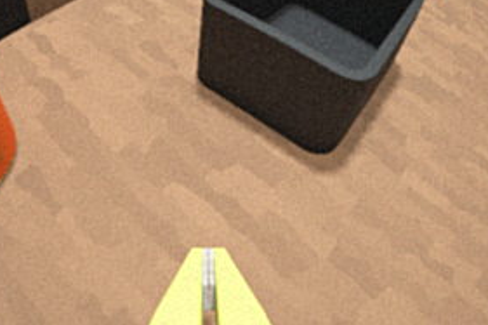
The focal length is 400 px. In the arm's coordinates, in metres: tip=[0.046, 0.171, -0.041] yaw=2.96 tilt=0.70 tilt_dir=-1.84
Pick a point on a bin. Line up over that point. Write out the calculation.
Bin: at (315, 14)
Spot straight below the gripper: (201, 293)
Offset right in the image ≈ 0.100 m
Offset up in the image ≈ 0.233 m
Image right, in the arm's axes = (cos(yaw), sin(yaw)) = (cos(2.96), sin(2.96)) = (-0.984, 0.181)
Image up, in the arm's axes = (-sin(yaw), cos(yaw)) = (-0.181, -0.984)
Move = offset right × image right + offset up × image up = 0.100 × (-0.984, 0.181) + 0.233 × (-0.181, -0.984) = (-0.141, -0.211) m
Target = tip + move = (0.046, 0.171) + (-0.141, -0.211) = (-0.095, -0.040) m
Length of the move = √((-0.141)² + (-0.211)²) = 0.254 m
Already lined up (within 0.02 m)? 0.254 ≥ 0.02, so no
